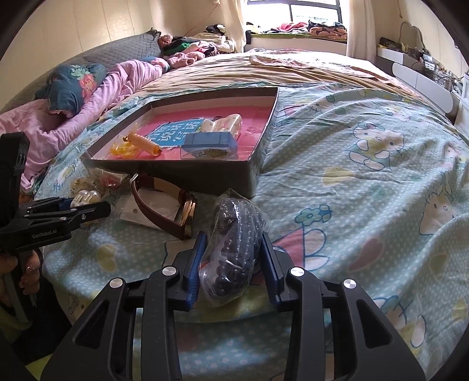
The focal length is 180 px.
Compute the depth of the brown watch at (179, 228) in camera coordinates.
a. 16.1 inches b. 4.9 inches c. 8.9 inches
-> b. 4.9 inches
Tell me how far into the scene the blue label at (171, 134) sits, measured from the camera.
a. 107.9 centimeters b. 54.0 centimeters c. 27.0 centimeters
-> c. 27.0 centimeters
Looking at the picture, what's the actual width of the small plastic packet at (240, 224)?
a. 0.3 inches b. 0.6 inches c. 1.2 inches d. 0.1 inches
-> c. 1.2 inches
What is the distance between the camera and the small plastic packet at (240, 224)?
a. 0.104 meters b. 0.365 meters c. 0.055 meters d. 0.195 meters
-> a. 0.104 meters
